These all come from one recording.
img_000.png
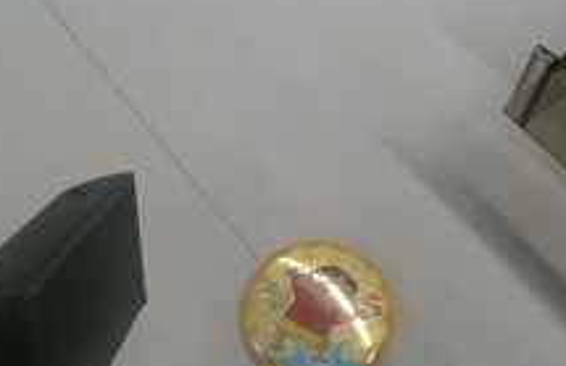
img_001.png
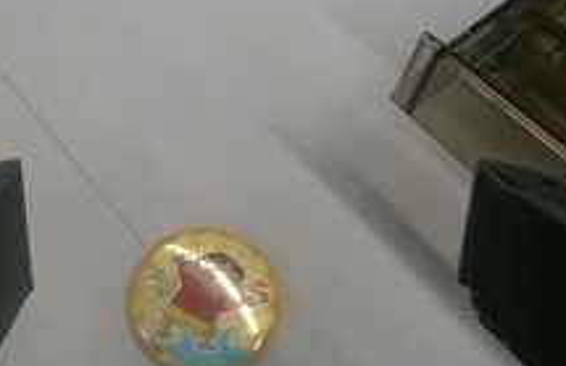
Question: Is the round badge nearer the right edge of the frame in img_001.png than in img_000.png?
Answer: no

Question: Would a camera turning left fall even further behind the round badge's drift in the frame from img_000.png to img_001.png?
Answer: no

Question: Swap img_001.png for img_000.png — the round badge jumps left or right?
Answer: right

